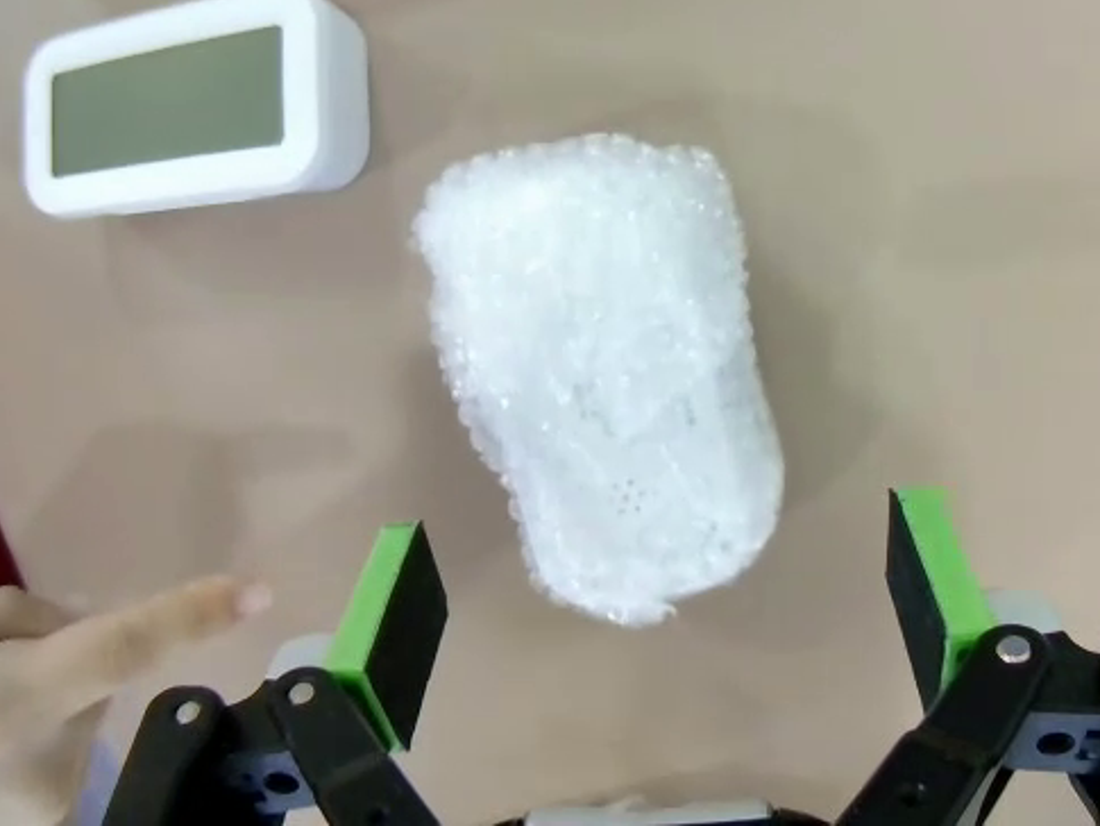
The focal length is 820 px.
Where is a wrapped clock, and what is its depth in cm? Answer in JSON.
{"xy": [599, 361], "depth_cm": 23.5}
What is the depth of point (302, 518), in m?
0.312
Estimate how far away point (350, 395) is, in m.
0.305
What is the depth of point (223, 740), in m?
0.089
